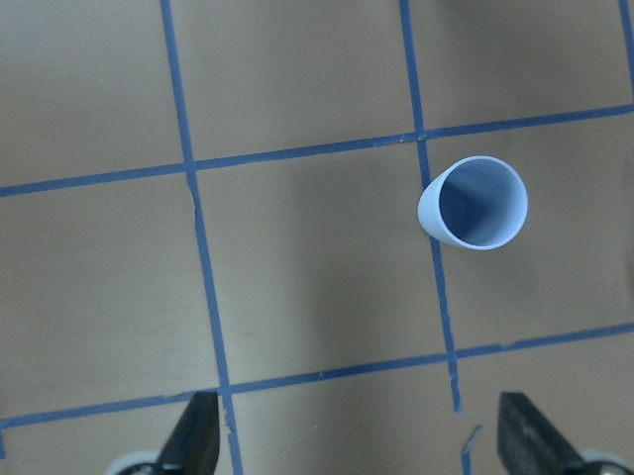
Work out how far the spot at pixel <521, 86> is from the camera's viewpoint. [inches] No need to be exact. Roughly 19 in from the viewpoint.
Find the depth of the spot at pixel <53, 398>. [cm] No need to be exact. Its depth is about 48 cm.
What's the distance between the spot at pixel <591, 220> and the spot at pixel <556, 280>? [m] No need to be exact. Roughly 0.07 m.
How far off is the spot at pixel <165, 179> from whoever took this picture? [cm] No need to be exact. 47 cm or so.
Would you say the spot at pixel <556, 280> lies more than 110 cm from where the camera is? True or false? False
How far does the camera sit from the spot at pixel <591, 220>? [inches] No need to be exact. It's about 19 in away.
